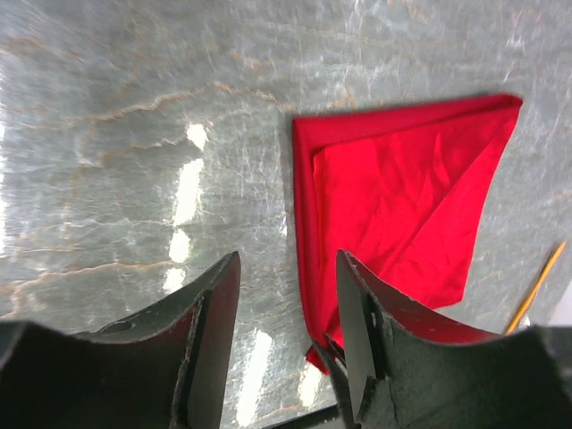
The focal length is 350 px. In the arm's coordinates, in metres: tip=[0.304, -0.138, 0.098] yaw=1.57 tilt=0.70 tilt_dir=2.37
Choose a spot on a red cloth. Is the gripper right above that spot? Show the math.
Red cloth: pixel (391, 183)
Where the gripper would land: (215, 196)
Gap right in the image ~ 0.151 m
Gap up in the image ~ -0.015 m, ignoring height (the point only appears above the landing spot because of the viewpoint)
Image right, in the arm's axes = (cos(yaw), sin(yaw)) = (cos(1.57), sin(1.57)) = (0.001, 1.000)
Image up, in the arm's axes = (-sin(yaw), cos(yaw)) = (-1.000, 0.001)
Move = gap right * image right + gap up * image up = 0.151 * (0.001, 1.000) + (-0.015) * (-1.000, 0.001) = (0.015, 0.151) m
New position = tip + move = (0.304, -0.138) + (0.015, 0.151) = (0.319, 0.013) m
Length of the move = sqrt(0.015**2 + 0.151**2) = 0.152 m
Lined up (within 0.02 m)? 0.152 >= 0.02, so no
